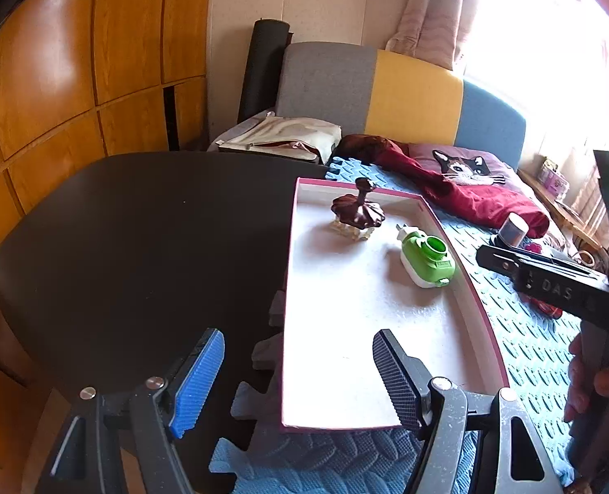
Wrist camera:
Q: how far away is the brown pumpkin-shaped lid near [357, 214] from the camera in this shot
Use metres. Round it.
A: 0.27 metres.
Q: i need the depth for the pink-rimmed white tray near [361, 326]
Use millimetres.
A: 204 millimetres.
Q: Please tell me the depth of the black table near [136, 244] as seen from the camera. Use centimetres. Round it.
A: 28 centimetres.
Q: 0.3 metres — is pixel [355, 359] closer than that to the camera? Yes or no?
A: Yes.
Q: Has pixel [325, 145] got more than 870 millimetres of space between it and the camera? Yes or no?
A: No.
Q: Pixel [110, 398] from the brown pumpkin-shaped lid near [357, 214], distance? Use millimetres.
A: 267 millimetres.
